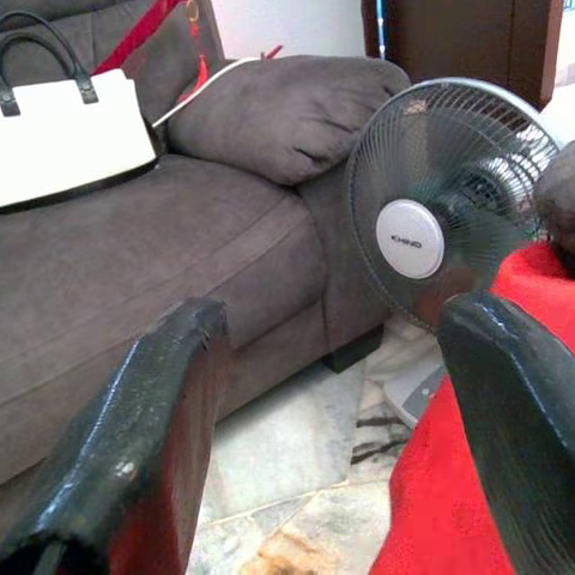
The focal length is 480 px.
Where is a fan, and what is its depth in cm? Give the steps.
Location: (442, 198)
Edge pixels: (364, 259), (533, 109)
Size in pixels = sqrt((533 - 364)^2 + (259 - 109)^2) = 226 px
Actual size ≈ 28.4 cm
Depth = focal length * actual size / size in pixels = 480 * 28.4 / 226 = 60.3 cm
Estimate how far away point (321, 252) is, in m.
0.779
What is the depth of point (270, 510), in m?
0.754
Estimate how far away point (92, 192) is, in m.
0.782
